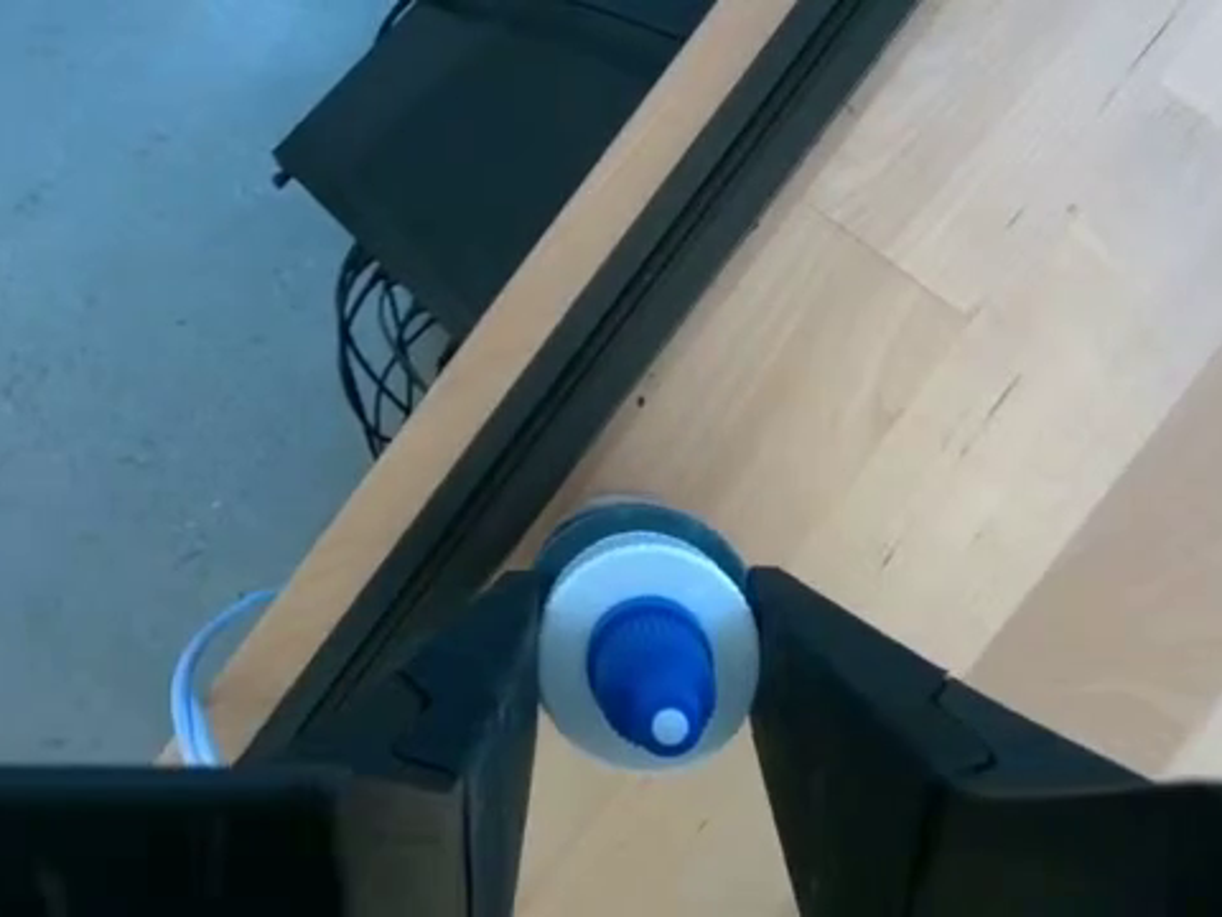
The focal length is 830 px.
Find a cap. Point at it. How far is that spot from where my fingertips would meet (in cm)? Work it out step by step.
Where the fingertips would meet: pixel (640, 612), depth ≈ 11.0 cm
Cap: pixel (647, 640), depth ≈ 8.7 cm
Ahead = object depth − fingertip depth = 8.7 − 11.0 = -2.3 cm
Right of the fingertips ≈ -0.1 cm
Down from the fingertips ≈ -0.1 cm
Straight-line distance = √(ahead² + right² + down²) = √((-2.3)² + (-0.1)² + (-0.1)²) = 2.3 cm
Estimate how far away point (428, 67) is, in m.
0.529
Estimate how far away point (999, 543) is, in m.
0.185
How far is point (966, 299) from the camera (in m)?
0.185
